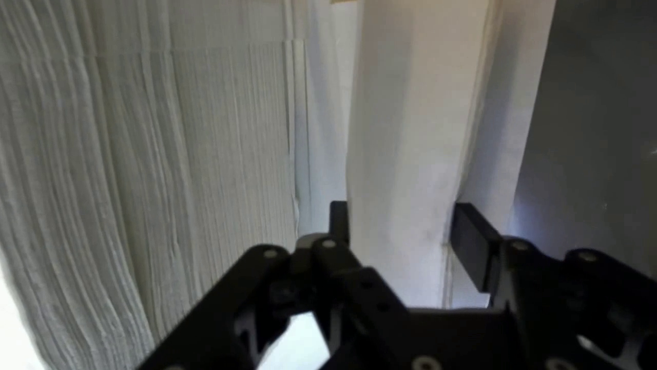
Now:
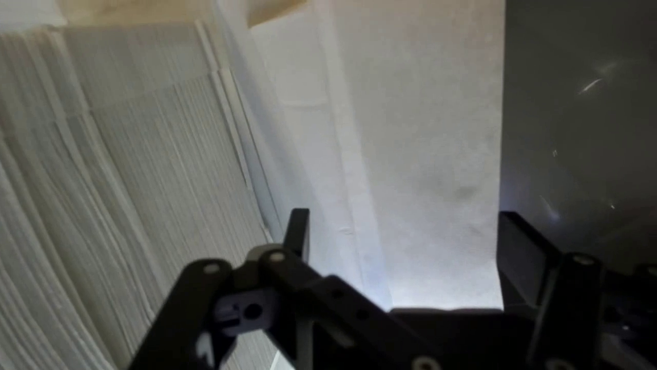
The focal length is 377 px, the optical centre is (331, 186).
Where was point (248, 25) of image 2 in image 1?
[332, 3]
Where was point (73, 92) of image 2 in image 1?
[161, 30]
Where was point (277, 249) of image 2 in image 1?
on the gripper
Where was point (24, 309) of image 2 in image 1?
[76, 209]
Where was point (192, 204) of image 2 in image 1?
[236, 159]
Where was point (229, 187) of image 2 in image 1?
[273, 152]
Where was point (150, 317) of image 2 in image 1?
[174, 249]
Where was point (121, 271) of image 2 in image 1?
[161, 200]
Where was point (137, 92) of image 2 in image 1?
[215, 42]
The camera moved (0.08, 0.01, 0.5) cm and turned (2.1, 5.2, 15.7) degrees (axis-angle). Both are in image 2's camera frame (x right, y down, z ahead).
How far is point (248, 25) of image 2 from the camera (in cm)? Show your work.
Match in image 1: (332, 3)
Lens distortion: small
Corrected for the turn = (332, 3) rotated by (-2.1, -5.2, -15.7) degrees = (251, 29)
Shift in y = 29 - 25 = 4 px, too small to triangulate
Estimated depth ≈ 21.1 cm
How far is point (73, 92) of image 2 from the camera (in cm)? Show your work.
Match in image 1: (161, 30)
Lens distortion: small
Corrected for the turn = (161, 30) rotated by (-2.1, -5.2, -15.7) degrees = (85, 96)
Shift in x = 85 - 73 = 12 px
Pixels from centre = 85 - 331 = -246 px
Depth = (focal length × move right - pixels from centre × move ahead) / shift = (377 × 0.08 - (-246) × 0.5) / 12 = (30.16 - (-123)) / 12 = 153.16 / 12 = 12.8 cm
